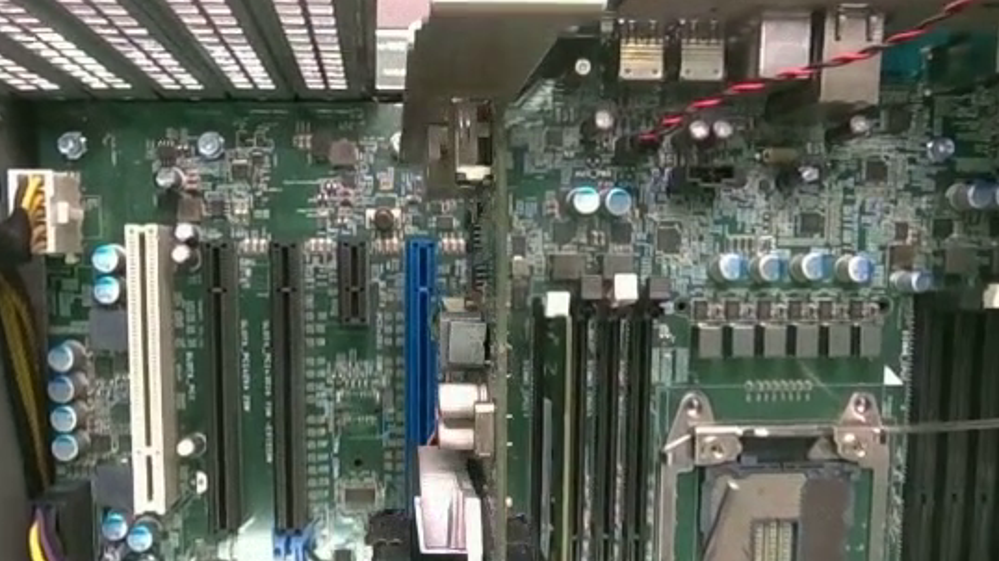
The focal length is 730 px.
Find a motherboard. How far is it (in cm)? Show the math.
Location: (715, 277)
Edge pixels: (50, 390), (909, 354)
Span in the image = sqrt((909 - 50)^2 + (390 - 354)^2) = 860 px
Physical span ≈ 27.1 cm
Distance = focal length * physical span / span in the image = 730 * 27.1 / 860 = 23.0 cm
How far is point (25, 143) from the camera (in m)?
0.219
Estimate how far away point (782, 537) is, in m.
0.238
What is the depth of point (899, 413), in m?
0.237
